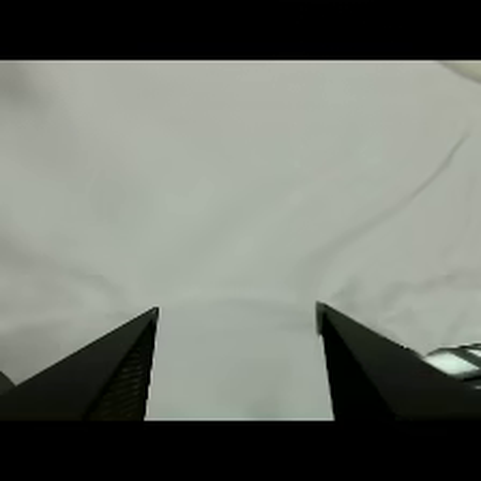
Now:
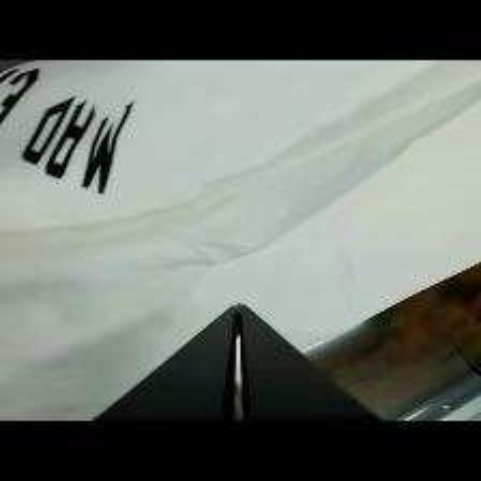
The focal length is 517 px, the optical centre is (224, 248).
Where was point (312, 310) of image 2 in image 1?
out of view
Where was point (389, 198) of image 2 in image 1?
out of view
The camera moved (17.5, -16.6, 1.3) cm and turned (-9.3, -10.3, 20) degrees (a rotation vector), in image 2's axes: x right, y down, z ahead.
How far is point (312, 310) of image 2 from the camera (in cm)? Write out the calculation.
In image 1: out of view, so can't triangulate
Depth by eye ≈ 29.8 cm
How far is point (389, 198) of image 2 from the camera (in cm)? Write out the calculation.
In image 1: out of view, so can't triangulate
Depth by eye ≈ 29.1 cm
